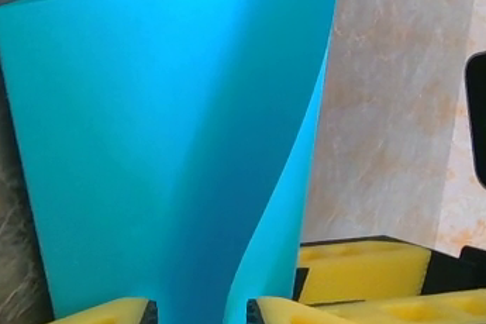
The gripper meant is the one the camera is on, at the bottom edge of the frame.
Depth aside, aligning with the paper plane at 158,172 needs a move of 0.8 cm left and 2.2 cm up.
To be level with the paper plane at 158,172, the gripper must still advance 1.2 cm.
